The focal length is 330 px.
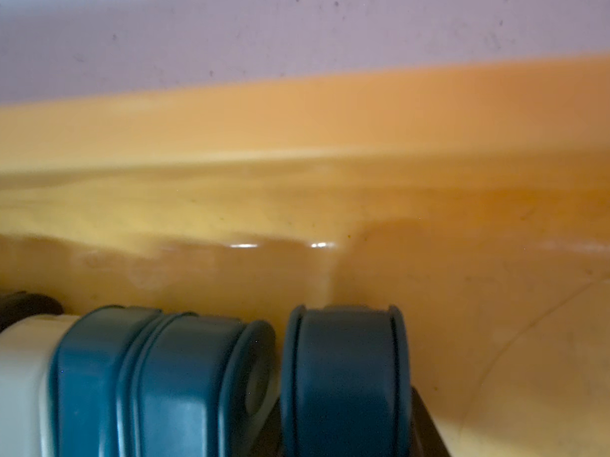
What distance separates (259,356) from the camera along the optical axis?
98 millimetres

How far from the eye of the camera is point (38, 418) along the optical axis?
108 millimetres

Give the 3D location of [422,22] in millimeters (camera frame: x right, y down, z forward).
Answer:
(34, -55, 89)

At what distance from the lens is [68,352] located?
0.105m

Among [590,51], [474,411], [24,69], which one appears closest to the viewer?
[590,51]

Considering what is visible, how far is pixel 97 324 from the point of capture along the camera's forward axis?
109 mm

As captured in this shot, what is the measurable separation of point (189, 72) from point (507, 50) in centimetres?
9.7

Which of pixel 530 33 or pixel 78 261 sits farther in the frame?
pixel 78 261

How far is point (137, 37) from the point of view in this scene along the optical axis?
0.389 feet

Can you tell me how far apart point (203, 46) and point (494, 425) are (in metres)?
0.143

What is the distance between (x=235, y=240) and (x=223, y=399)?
4.5 centimetres

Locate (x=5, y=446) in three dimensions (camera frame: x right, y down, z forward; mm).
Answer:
(-83, 57, 111)

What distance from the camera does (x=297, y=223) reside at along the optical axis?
4.28 inches

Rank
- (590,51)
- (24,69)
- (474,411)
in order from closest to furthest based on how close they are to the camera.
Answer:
(590,51), (474,411), (24,69)

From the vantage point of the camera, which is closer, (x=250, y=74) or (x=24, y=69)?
(x=250, y=74)

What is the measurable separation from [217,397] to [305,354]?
29 mm

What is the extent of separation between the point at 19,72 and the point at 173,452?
13.3 cm

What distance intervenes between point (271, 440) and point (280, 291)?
0.045 metres

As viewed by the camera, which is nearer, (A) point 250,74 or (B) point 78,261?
(A) point 250,74

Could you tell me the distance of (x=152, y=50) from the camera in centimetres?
11.7

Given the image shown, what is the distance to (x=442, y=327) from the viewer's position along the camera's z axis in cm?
9.8

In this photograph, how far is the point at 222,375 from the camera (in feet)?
0.297

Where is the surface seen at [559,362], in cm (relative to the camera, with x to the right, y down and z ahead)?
(7.4, 3.6, 8.8)
